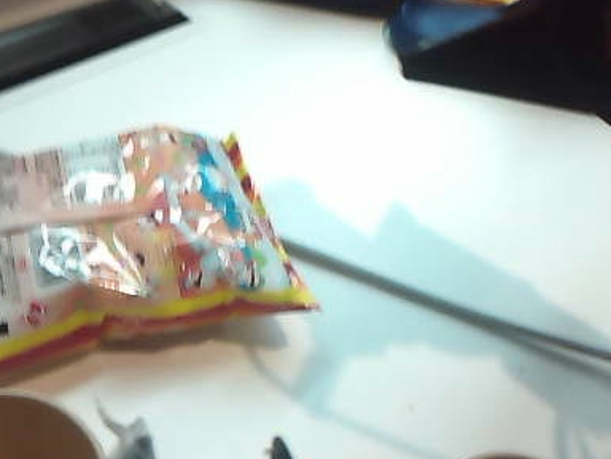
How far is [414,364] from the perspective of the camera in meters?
0.426

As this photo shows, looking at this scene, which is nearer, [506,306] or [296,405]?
[296,405]

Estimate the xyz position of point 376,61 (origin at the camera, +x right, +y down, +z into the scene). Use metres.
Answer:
(0.063, -0.149, 0.633)

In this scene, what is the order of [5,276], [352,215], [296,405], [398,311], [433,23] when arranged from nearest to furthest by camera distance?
[5,276]
[296,405]
[398,311]
[352,215]
[433,23]

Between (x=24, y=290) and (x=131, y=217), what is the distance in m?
0.064

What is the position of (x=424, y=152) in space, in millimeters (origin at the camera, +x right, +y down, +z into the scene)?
(92, -60, 560)

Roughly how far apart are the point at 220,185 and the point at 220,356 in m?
0.094

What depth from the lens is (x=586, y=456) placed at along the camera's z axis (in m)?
0.410

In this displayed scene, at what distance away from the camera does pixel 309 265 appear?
0.459 metres

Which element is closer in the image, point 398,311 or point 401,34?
point 398,311

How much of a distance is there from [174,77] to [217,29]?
0.082 m

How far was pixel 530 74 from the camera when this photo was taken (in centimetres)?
29.9

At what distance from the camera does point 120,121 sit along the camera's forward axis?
1.680ft

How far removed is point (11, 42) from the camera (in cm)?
54.7

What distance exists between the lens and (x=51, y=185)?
0.375 metres

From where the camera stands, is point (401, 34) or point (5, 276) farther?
point (401, 34)

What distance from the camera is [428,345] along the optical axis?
1.439 feet

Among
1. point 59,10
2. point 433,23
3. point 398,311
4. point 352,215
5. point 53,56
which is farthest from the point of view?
point 433,23

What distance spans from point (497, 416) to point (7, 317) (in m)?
0.265

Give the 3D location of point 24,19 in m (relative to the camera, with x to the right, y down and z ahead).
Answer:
(-0.229, -0.170, 0.571)

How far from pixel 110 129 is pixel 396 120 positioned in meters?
0.226

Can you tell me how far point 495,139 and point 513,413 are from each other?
0.249 m

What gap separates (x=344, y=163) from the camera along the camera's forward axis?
532mm
